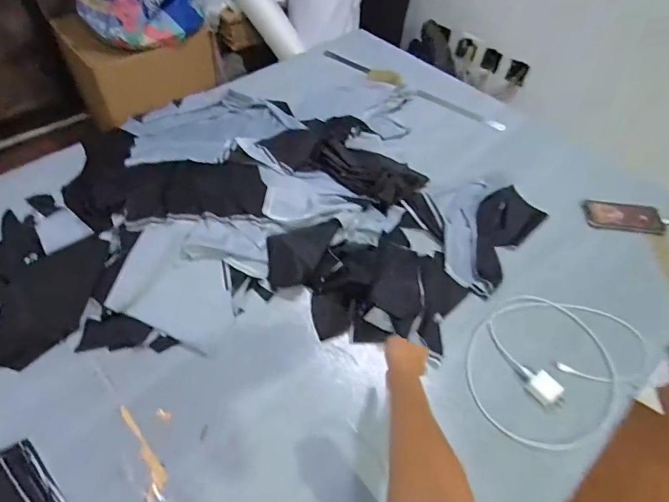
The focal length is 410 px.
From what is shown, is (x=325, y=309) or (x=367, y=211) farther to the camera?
(x=367, y=211)

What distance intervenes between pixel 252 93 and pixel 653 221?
1059 millimetres

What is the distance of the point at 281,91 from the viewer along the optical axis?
3.949ft

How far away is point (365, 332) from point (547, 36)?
1653 millimetres

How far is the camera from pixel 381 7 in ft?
7.053

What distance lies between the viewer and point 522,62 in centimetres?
189.7

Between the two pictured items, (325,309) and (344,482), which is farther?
(325,309)

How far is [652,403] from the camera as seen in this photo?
4.768 ft

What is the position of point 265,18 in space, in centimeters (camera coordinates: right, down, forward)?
(-31.6, -104.9, 186.8)

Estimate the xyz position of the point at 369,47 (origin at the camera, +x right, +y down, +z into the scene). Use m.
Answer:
(0.125, -0.754, 1.565)

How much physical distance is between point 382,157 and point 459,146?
223mm

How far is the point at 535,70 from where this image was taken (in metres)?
1.853

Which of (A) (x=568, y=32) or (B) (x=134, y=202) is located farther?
(A) (x=568, y=32)

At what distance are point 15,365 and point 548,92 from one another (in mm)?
1996

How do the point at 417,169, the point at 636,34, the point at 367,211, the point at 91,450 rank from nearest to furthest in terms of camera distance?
the point at 91,450 < the point at 367,211 < the point at 417,169 < the point at 636,34

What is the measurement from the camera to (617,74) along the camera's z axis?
4.960 feet

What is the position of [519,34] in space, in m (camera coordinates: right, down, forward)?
(0.791, -0.932, 1.879)

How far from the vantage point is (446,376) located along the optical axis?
74.9cm

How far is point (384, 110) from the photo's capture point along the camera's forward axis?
3.933 feet

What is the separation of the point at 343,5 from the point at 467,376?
5.594 ft

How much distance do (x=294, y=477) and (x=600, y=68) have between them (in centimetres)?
170.3

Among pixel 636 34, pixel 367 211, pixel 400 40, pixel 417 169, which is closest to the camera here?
pixel 367 211

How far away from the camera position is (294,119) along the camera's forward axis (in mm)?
1156
